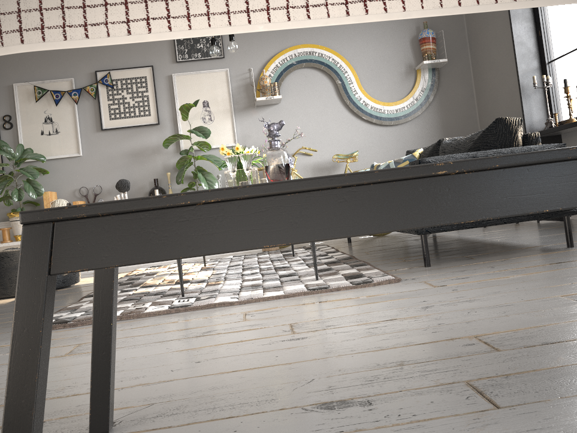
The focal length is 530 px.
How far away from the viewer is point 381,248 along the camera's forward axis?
13.6ft

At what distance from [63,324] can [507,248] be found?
97.6 inches

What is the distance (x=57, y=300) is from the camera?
341cm

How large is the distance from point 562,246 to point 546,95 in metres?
2.02

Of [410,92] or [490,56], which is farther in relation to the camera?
[410,92]

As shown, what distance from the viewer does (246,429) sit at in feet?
3.46

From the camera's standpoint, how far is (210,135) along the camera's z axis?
5.39 m

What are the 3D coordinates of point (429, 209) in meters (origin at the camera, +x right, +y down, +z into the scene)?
(0.20, -0.01, 0.77)

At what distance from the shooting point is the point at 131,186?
536 cm

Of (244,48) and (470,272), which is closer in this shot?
(470,272)

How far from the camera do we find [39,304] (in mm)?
716

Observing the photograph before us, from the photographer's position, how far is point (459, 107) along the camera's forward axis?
18.4ft

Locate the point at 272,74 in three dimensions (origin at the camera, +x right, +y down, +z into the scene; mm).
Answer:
(-168, -1468, 5419)

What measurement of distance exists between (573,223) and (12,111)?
5.25 meters

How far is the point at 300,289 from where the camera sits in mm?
2503

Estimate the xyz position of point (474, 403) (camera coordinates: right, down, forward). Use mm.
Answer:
(359, 360, 1044)

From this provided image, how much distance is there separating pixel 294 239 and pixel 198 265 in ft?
12.2

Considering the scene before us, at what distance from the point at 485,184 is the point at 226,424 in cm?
70

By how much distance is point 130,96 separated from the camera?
210 inches

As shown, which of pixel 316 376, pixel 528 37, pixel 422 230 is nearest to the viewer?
pixel 316 376

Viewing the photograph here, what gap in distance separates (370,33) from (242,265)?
305 cm

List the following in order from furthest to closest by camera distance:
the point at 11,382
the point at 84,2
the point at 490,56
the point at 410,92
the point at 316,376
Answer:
the point at 410,92
the point at 490,56
the point at 316,376
the point at 11,382
the point at 84,2
